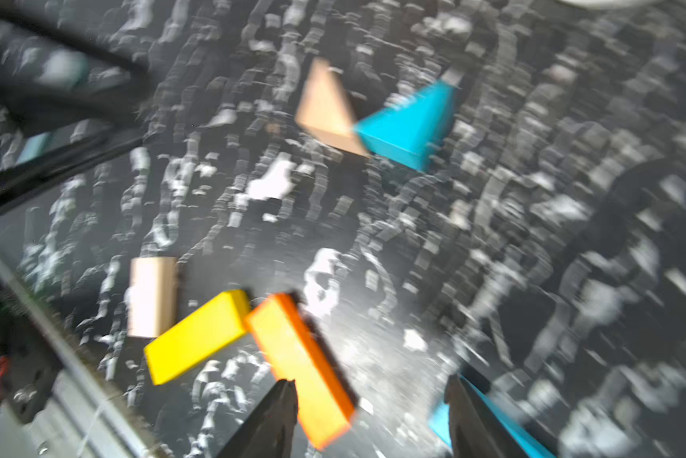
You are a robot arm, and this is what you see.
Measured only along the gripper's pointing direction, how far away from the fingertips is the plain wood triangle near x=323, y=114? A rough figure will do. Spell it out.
Eleven centimetres.

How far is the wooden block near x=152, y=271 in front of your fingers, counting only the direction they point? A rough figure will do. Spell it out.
Twelve centimetres.

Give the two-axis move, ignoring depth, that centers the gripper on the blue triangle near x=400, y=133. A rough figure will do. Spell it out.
Right by one centimetre, then up by seven centimetres.

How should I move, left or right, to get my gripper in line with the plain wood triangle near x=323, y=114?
Left.

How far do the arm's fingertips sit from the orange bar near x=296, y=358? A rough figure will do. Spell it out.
Nine centimetres.

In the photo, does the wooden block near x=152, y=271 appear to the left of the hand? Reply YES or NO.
YES.

